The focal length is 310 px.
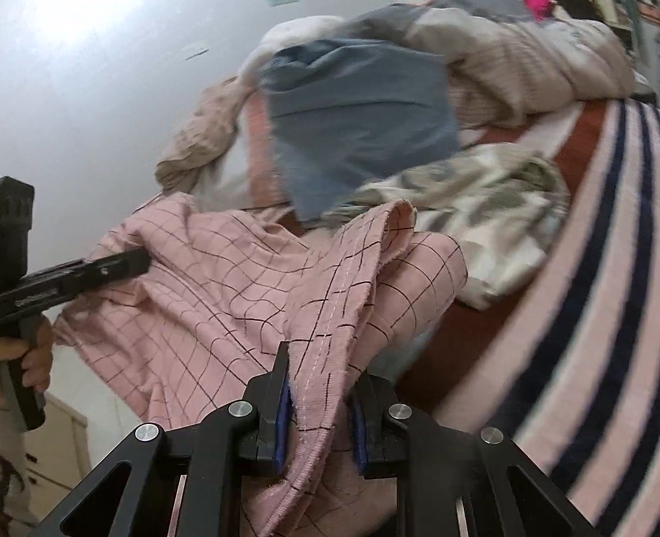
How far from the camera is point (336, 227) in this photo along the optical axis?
1.091ft

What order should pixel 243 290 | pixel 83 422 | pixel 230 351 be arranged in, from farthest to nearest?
pixel 83 422 → pixel 243 290 → pixel 230 351

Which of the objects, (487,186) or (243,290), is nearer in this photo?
(243,290)

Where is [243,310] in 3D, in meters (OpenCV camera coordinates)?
(-0.048, 0.023, 0.164)

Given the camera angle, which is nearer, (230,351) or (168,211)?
(230,351)

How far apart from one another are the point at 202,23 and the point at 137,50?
19.34 inches

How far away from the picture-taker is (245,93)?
1.703ft

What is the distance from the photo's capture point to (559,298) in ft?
0.789

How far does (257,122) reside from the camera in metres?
0.501

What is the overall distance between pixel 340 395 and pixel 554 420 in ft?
0.680

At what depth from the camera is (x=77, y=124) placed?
1.245 metres

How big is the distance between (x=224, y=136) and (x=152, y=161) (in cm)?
157.1

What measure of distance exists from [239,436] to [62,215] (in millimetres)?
2161

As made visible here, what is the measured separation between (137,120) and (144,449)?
211.3cm

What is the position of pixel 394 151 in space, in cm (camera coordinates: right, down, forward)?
(9.1, -16.2, 39.7)

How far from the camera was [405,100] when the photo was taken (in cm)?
36.4

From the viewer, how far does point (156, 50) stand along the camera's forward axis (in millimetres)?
1372

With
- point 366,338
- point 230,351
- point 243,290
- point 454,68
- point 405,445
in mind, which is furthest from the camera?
point 454,68

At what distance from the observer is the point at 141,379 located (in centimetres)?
16.0

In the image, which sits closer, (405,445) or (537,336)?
(405,445)

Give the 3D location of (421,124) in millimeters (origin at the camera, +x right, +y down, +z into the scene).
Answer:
(131, -204, 388)

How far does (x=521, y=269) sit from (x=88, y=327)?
38.3cm

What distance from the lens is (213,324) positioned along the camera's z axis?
0.157 meters
